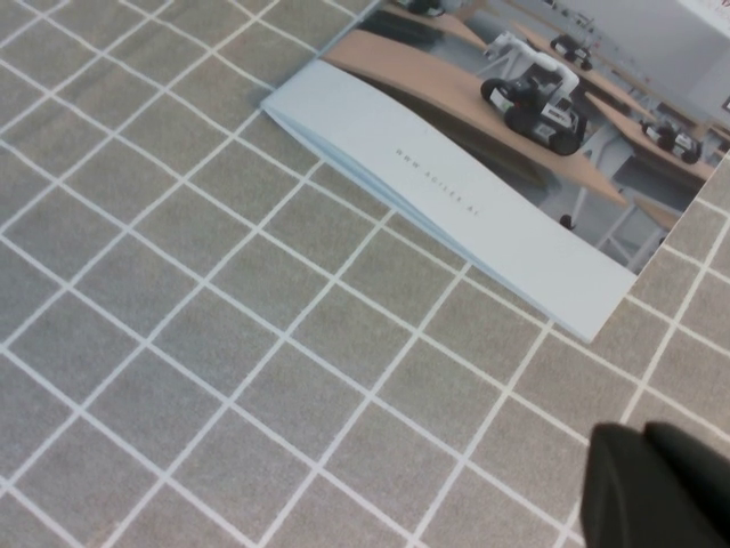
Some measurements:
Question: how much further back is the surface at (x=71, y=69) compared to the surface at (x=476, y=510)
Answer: 3.6 in more distance.

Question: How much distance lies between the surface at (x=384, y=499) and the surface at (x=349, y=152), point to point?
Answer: 6.8 in

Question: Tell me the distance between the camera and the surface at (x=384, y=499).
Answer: Roughly 11.4 in from the viewpoint.

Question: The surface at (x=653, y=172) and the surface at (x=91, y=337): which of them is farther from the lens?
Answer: The surface at (x=653, y=172) is farther.

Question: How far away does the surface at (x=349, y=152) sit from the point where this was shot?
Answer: I'd estimate 14.1 in.

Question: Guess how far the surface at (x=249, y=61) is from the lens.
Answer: 15.3 in.

